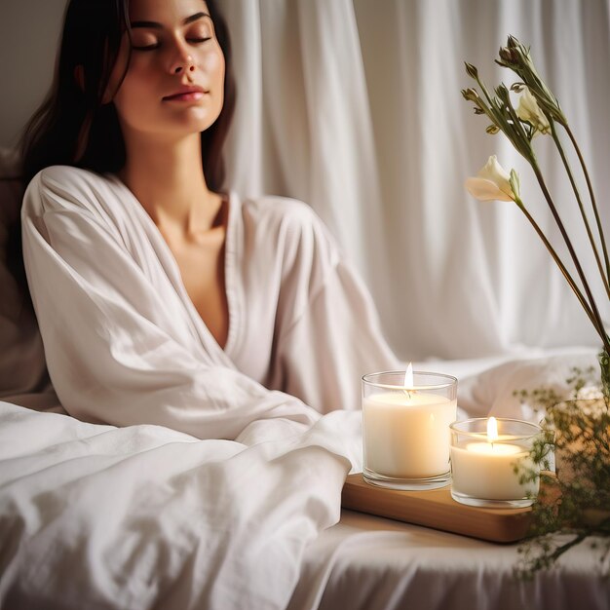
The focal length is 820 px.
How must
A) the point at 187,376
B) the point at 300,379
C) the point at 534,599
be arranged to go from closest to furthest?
1. the point at 534,599
2. the point at 187,376
3. the point at 300,379

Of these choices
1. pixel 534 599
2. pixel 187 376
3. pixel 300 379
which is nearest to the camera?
pixel 534 599

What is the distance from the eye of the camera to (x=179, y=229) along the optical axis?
54.9 inches

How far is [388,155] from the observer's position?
1586 mm

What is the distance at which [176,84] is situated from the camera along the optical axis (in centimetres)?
130

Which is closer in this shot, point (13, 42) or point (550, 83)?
point (13, 42)

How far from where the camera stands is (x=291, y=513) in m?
0.82

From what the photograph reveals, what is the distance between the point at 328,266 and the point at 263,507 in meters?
0.70

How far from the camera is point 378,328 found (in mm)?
1471

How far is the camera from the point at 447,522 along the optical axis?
85 cm

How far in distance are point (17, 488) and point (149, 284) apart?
500 mm

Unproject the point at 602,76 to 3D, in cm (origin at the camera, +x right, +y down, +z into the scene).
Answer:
(59, -45, 162)

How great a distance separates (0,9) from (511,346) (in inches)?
43.7

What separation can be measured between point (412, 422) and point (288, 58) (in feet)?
2.79

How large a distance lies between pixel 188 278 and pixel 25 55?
1.48 ft

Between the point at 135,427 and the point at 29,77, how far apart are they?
0.66 metres

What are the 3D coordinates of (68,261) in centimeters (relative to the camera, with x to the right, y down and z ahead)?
(-36, -7, 127)

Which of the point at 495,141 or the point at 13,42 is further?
the point at 495,141

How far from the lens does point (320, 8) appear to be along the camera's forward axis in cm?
148

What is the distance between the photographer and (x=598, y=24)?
1.60 metres

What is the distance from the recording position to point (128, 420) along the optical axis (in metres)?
1.25

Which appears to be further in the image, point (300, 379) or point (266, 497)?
point (300, 379)

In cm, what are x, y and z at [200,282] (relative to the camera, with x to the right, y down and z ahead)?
(-18, -4, 138)
